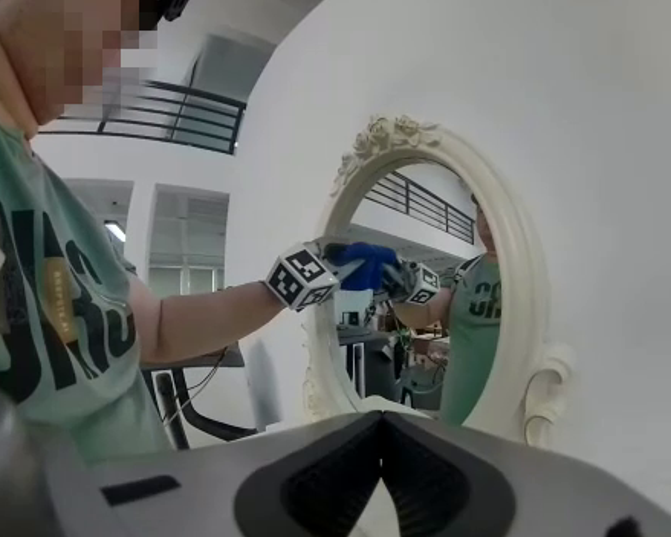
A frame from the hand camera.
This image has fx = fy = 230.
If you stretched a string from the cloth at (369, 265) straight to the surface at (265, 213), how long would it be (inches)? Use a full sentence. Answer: The estimated distance from the surface at (265, 213) to the cloth at (369, 265) is 34.1 inches.
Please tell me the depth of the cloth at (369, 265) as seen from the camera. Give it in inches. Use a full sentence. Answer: The camera's distance to the cloth at (369, 265) comes out to 18.2 inches.
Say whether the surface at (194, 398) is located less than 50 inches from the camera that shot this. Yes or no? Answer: Yes
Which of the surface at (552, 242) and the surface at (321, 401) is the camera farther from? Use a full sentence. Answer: In this photo, of the surface at (552, 242) and the surface at (321, 401), the more distant one is the surface at (321, 401).
